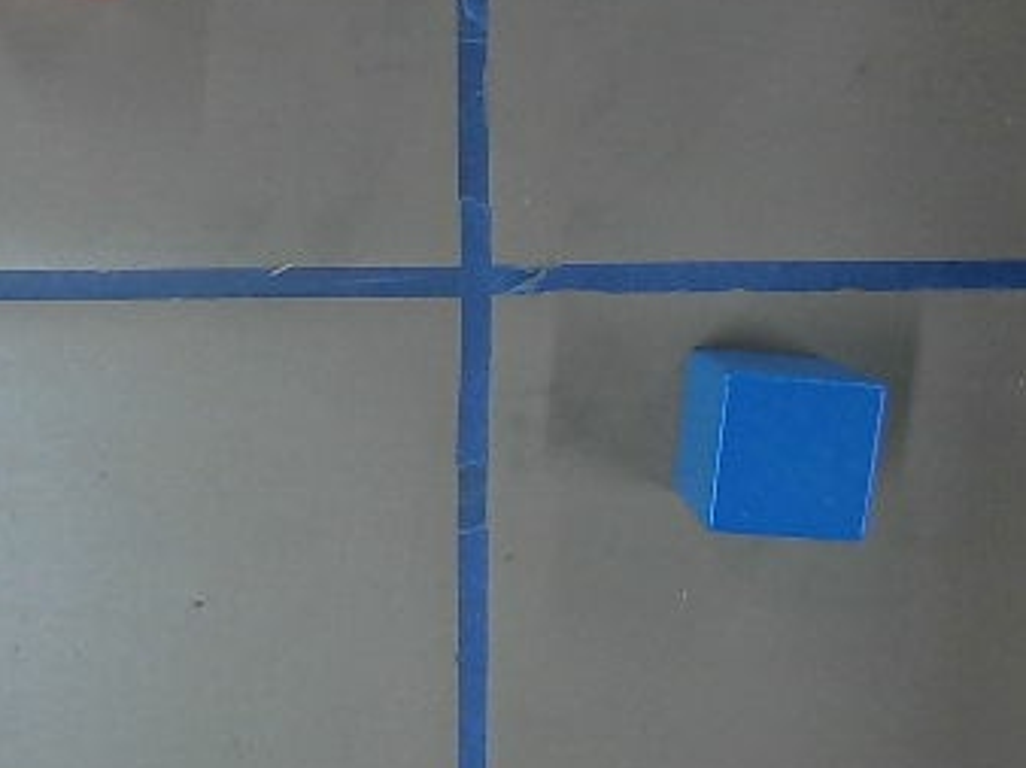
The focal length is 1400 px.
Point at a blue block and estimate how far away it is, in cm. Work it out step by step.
Pixel: (781, 429)
Endpoints: (682, 437), (876, 453)
Size in pixels = √((876 - 682)² + (453 - 437)²) = 195 px
True size ≈ 6.0 cm
Distance from the camera = focal length · true size / size in pixels = 1400 · 6.0 / 195 = 43.1 cm
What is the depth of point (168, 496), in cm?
47.3
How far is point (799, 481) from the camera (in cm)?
42.5
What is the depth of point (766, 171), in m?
0.457
